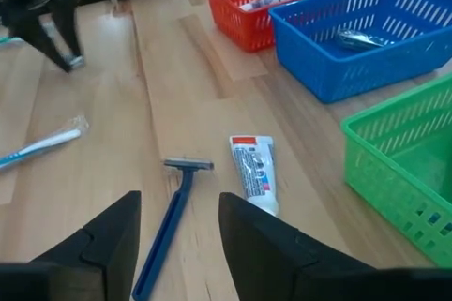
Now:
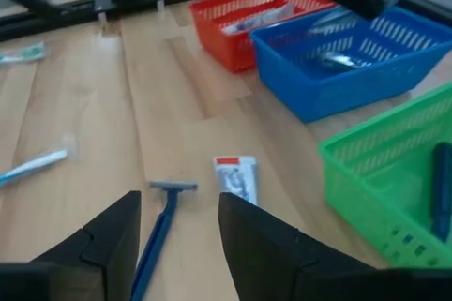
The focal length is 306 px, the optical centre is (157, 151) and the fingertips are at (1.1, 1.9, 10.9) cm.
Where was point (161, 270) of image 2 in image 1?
[177, 248]
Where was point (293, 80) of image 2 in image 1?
[313, 58]
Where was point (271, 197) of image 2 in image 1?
[288, 175]
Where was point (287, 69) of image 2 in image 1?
[308, 47]
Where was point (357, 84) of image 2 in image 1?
[380, 63]
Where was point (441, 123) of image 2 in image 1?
out of view
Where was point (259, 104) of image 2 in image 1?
[276, 84]
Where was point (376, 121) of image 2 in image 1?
[401, 99]
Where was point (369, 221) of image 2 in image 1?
[391, 201]
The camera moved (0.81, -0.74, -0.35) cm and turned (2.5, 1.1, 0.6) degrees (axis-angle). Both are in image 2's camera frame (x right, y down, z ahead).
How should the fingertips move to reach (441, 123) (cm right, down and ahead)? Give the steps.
In image 1: out of view, so can't triangulate
Depth by eye ≈ 24.3 cm
Right of the camera ≈ 22.8 cm
Down from the camera ≈ -2.3 cm
Offset = (right, down, depth) − fingertips = (22.8, -2.3, 24.3) − (1.1, 1.9, 10.9) = (21.7, -4.2, 13.4) cm
Between the fingers? no
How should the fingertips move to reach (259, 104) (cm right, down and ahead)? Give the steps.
In image 1: (276, 84)
Lens distortion: small
Corrected for the turn = (276, 84) rotated by (-2.5, -1.1, -0.6) degrees = (268, 97)
Shift in x = 268 − 259 = 9 px, too small to triangulate
Depth by eye ≈ 32.9 cm
Right of the camera = (x − centre x) × depth ÷ focal length = (259 − 157) × 32.9 ÷ 306 = 11.0 cm
Down from the camera = (y − centre y) × depth ÷ focal length = (104 − 151) × 32.9 ÷ 306 = -5.1 cm
Offset = (right, down, depth) − fingertips = (11.0, -5.1, 32.9) − (1.1, 1.9, 10.9) = (9.9, -7.0, 22.0) cm
Between the fingers? no
